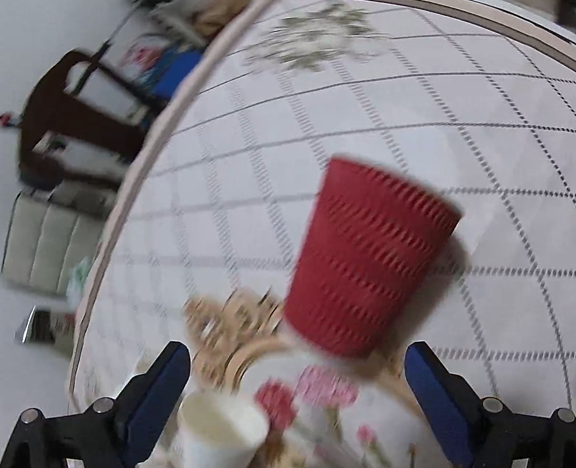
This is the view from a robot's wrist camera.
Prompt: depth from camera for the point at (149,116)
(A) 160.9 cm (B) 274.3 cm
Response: (A)

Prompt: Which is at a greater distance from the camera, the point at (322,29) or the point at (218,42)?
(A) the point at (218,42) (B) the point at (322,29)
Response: (A)

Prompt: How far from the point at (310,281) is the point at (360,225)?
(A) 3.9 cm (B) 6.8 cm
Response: (A)

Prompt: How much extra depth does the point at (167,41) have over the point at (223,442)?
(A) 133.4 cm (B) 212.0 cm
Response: (A)

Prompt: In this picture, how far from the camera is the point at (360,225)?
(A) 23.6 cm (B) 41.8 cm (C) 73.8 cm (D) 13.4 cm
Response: (D)

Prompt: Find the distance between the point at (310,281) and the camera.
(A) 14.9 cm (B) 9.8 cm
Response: (A)

